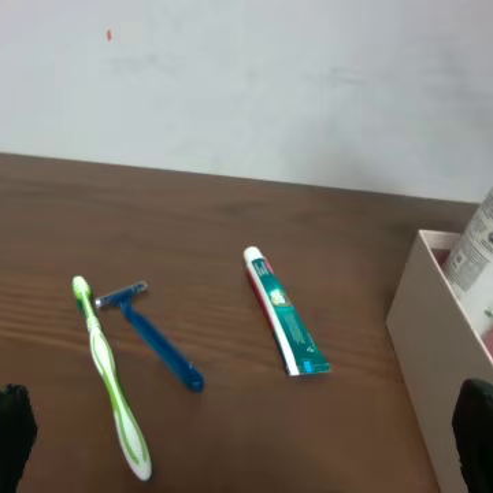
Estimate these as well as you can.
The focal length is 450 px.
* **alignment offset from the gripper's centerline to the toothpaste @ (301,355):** 5.0 cm to the right, then 14.1 cm down
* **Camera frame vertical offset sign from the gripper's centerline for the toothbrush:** down
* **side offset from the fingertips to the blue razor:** 9.5 cm to the left
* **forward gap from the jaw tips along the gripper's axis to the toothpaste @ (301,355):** 18.5 cm
